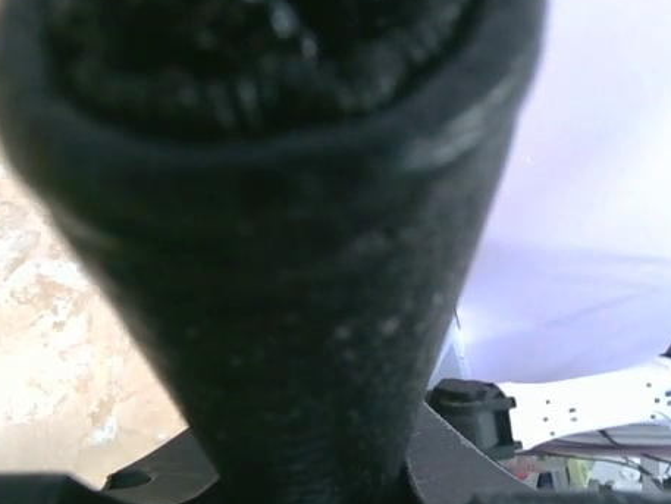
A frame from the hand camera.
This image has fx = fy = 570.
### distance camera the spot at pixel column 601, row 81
704 mm

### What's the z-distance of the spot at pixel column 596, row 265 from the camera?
797 mm

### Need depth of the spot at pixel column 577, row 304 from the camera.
832 mm

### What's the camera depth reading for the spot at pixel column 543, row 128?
756 mm

